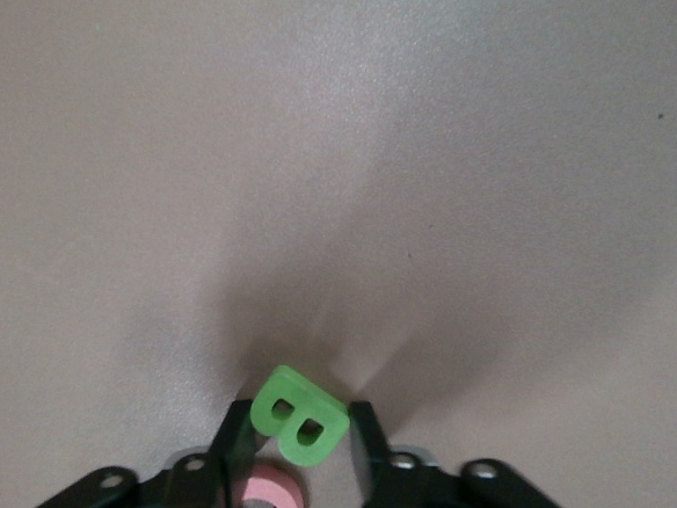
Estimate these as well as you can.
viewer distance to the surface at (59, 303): 155 mm.
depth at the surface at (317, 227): 148 mm.
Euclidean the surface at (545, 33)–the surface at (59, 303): 184 mm.
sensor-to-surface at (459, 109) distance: 143 mm.
